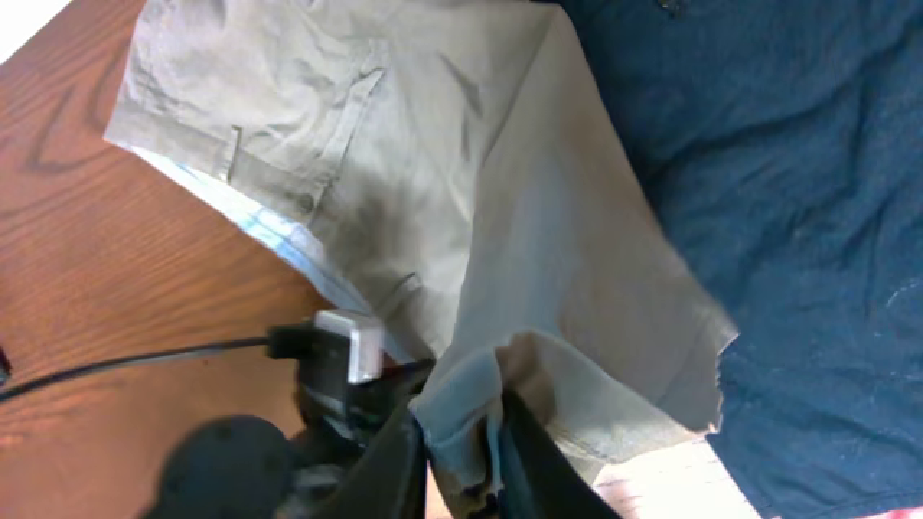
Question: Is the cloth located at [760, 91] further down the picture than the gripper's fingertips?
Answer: No.

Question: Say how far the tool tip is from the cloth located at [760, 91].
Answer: It's 30.9 centimetres.

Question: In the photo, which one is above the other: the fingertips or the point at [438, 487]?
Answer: The fingertips appear above the point at [438, 487] in the photo.

